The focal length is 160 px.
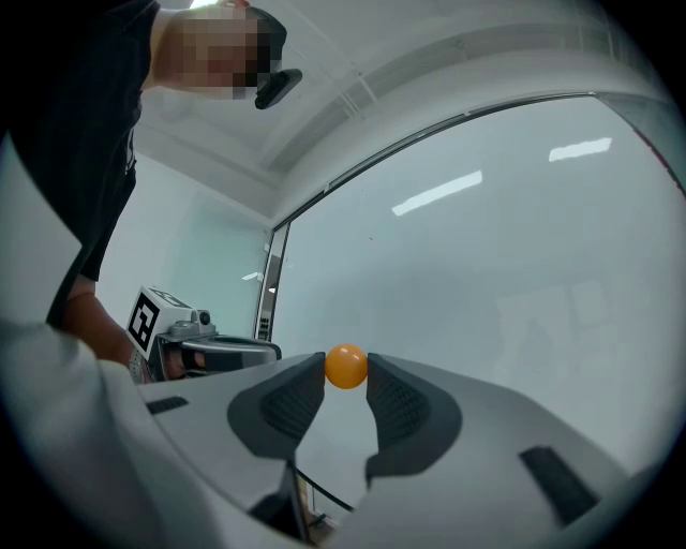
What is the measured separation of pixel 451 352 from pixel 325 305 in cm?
28.0

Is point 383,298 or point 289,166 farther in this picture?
point 289,166

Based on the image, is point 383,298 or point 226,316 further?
point 226,316

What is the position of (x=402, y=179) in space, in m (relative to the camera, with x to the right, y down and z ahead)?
(0.131, -0.217, 0.331)

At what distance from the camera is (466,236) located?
0.715ft

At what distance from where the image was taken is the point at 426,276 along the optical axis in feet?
0.818

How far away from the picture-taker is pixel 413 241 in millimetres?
280

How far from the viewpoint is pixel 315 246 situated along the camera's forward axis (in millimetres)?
484

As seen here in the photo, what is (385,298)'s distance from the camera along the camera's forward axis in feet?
0.943

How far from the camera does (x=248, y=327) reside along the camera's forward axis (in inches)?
54.40

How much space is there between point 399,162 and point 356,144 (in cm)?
116.3

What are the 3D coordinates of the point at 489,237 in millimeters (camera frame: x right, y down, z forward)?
(217, -54, 194)

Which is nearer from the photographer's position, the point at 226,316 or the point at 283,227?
the point at 226,316

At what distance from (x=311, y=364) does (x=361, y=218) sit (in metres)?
0.357

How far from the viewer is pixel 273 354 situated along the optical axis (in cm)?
15.5

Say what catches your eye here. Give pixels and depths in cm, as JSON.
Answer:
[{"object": "orange magnet", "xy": [345, 366], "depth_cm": 10.0}]

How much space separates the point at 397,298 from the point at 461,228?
16.0 centimetres

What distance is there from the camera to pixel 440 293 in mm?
227
